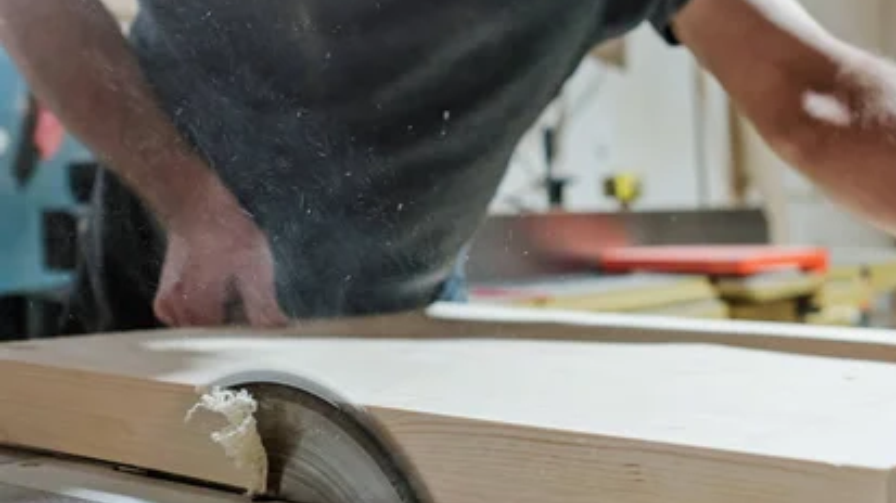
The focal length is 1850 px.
Query: What is the depth value of the circular saw blade? No need to be exact. Answer in a sentence.
Result: The estimated depth of the circular saw blade from the camera is 1.2 meters.
